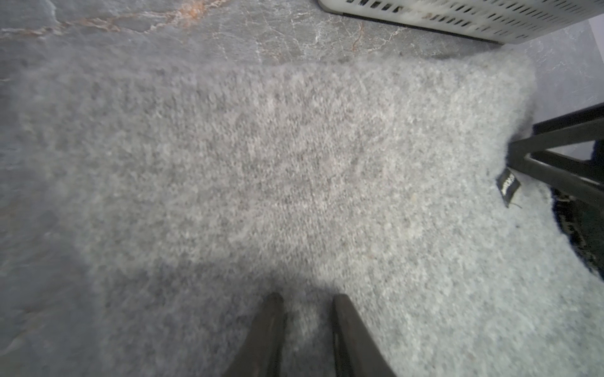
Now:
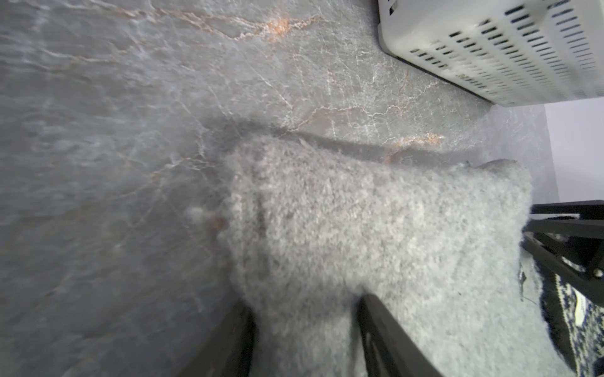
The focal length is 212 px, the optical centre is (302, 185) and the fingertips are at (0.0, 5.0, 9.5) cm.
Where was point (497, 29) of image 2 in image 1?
out of view
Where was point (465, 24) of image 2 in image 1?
out of view
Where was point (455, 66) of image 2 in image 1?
[412, 5]
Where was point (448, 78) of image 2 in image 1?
[416, 24]
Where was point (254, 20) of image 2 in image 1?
[164, 10]
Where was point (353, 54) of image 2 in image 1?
[287, 19]
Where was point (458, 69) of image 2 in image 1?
[418, 8]
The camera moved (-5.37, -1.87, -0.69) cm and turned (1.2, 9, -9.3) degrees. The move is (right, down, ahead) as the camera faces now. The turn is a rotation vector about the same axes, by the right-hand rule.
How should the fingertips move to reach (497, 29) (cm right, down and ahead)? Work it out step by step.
Same point in image 1: out of view, so can't triangulate
Depth ≈ 13.2 cm
Right of the camera ≈ 12.2 cm
Down from the camera ≈ -9.2 cm
From the fingertips = (right, down, depth) - fingertips = (12.2, -9.2, 13.2) - (0.0, 5.0, 9.5) = (12.2, -14.2, 3.7) cm
Between the fingers? no
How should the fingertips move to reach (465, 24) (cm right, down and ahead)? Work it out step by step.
Same point in image 1: out of view, so can't triangulate
Depth ≈ 13.3 cm
Right of the camera ≈ 10.2 cm
Down from the camera ≈ -9.6 cm
From the fingertips = (right, down, depth) - fingertips = (10.2, -9.6, 13.3) - (0.0, 5.0, 9.5) = (10.2, -14.6, 3.8) cm
Between the fingers? no
